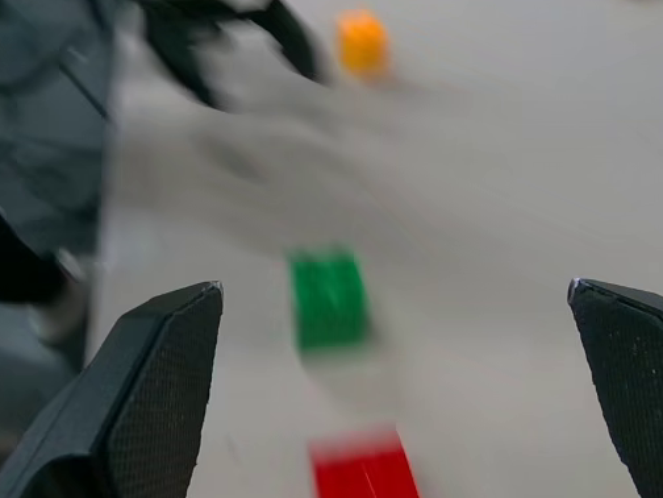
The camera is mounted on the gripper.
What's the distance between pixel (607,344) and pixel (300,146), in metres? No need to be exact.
About 0.30 metres.
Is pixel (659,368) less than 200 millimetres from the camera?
Yep.
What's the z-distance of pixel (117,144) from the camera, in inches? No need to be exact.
About 14 inches.
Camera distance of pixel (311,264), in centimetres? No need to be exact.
About 23 centimetres.
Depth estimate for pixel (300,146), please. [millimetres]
About 364 millimetres.
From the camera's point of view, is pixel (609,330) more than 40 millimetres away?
Yep.
